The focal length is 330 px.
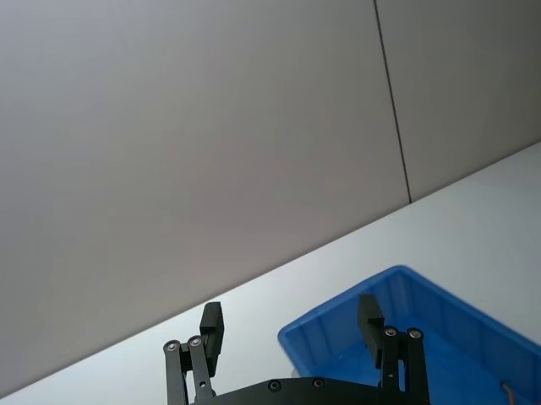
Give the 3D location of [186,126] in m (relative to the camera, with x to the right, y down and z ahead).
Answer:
(-0.135, -0.111, 0.524)

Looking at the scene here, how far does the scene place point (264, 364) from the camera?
1.390 ft

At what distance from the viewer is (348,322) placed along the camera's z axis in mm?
396

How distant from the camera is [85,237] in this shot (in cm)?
51.3

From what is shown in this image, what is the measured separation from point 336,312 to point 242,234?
255mm

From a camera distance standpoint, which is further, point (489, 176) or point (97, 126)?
point (489, 176)

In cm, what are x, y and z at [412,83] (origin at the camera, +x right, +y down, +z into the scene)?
(26.6, -21.8, 62.9)

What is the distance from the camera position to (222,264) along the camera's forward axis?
1.955 feet

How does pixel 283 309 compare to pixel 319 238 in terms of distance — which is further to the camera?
pixel 319 238

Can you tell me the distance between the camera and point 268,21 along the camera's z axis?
1.715 ft

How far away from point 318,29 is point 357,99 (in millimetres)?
139

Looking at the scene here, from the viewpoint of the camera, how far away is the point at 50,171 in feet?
1.558

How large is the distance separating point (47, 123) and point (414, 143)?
0.634 meters

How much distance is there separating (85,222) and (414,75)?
629mm

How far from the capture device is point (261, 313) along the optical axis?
1.682 feet

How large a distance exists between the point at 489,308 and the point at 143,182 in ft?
1.660

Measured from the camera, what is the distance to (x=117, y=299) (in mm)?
547

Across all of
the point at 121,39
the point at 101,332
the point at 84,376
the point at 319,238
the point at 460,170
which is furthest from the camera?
the point at 460,170

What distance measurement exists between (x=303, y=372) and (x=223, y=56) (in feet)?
1.469

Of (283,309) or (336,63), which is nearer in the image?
(283,309)

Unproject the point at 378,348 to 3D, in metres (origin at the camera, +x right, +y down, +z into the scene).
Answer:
(0.050, 0.071, 0.156)

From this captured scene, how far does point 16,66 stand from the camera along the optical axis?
17.09 inches

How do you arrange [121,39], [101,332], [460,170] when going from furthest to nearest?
[460,170], [101,332], [121,39]
